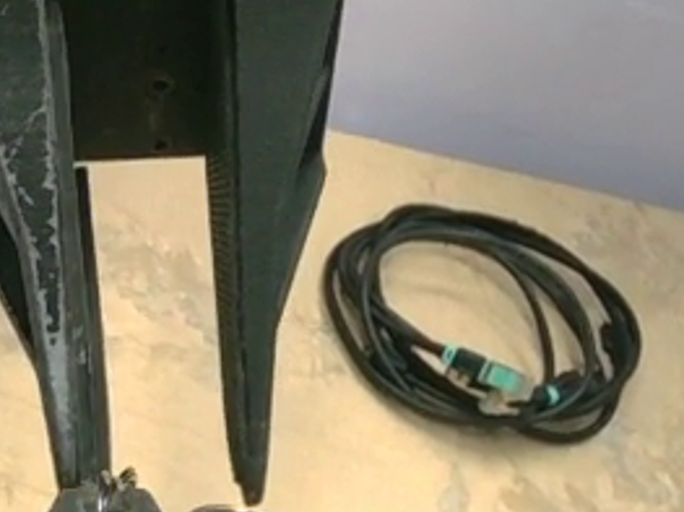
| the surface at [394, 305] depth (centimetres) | 65.1 |
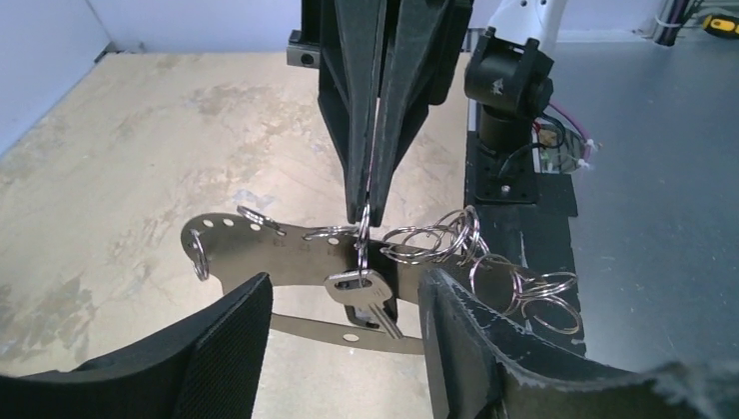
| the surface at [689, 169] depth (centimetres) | 49.6 |
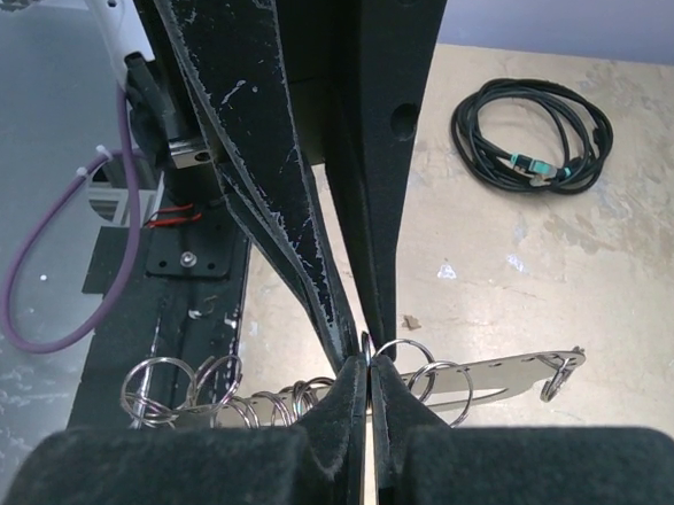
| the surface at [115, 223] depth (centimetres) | 46.0 |
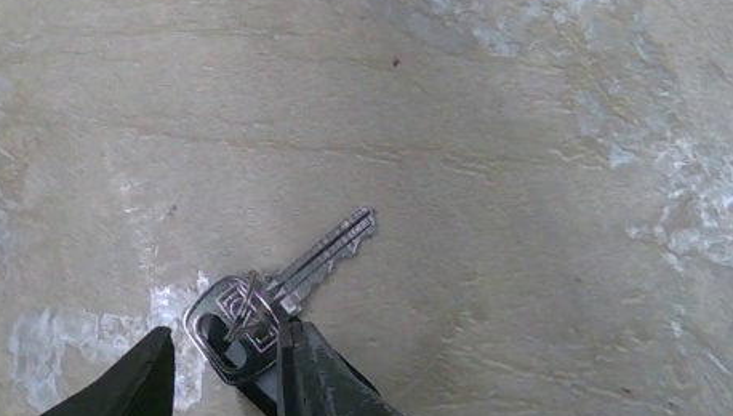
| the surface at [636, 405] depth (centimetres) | 15.6 |
